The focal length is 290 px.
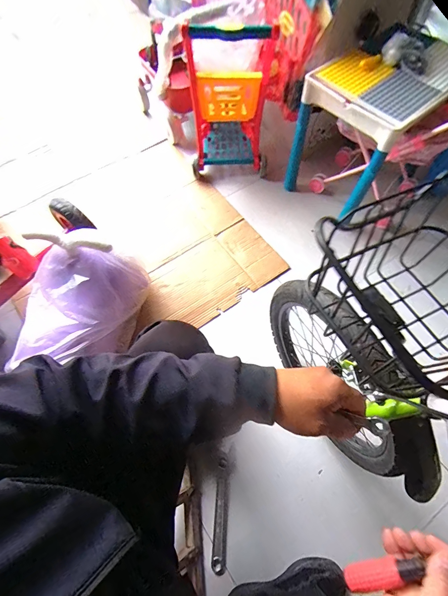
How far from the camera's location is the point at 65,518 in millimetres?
233

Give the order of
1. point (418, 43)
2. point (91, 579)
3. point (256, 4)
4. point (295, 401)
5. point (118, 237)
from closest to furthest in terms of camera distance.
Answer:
point (91, 579) → point (295, 401) → point (418, 43) → point (256, 4) → point (118, 237)

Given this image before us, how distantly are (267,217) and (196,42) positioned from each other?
0.602 metres

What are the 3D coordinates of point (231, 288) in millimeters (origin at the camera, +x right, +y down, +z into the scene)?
(26, -30, 1013)

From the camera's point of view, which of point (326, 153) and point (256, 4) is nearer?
point (256, 4)

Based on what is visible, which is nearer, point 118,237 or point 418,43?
point 418,43

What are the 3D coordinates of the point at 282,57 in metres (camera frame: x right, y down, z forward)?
(0.201, -0.812, 1.023)

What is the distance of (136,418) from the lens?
1.032 feet

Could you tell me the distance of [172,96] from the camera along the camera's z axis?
1315 mm

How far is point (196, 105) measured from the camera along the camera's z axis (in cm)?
108.2

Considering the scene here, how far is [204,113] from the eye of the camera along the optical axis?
3.705 ft

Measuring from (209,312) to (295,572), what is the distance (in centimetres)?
71.0

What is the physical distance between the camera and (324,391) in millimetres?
312

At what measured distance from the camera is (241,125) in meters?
1.228

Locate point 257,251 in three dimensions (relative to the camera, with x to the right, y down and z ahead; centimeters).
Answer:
(12.6, -16.9, 108.0)

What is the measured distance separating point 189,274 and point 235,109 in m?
0.678

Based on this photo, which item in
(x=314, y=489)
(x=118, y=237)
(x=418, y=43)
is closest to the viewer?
(x=314, y=489)

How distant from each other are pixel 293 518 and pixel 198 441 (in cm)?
61.9

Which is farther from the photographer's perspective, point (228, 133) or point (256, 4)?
point (228, 133)

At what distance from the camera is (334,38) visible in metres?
0.921

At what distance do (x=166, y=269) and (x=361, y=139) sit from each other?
784 mm

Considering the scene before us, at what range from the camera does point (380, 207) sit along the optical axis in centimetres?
32.2

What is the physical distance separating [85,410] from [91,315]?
510mm
